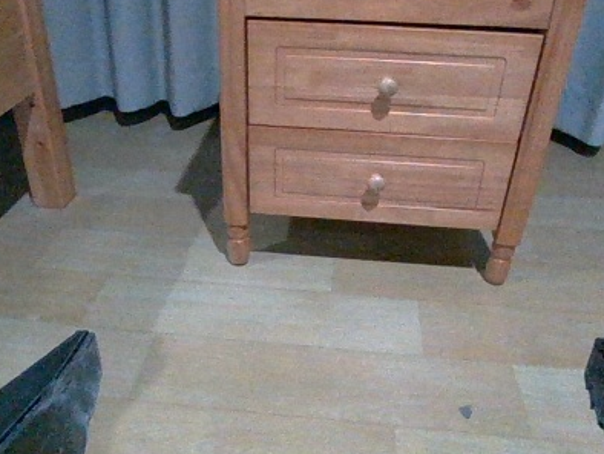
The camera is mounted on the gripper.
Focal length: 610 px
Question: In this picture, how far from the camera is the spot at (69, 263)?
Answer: 97.1 cm.

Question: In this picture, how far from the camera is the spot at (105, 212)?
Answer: 110.9 cm.

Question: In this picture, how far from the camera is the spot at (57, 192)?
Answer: 107.1 cm.

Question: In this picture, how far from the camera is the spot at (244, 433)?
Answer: 69.0 cm.

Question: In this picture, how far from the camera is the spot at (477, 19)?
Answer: 73.2 cm.

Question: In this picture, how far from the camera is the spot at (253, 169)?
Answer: 85.9 cm.

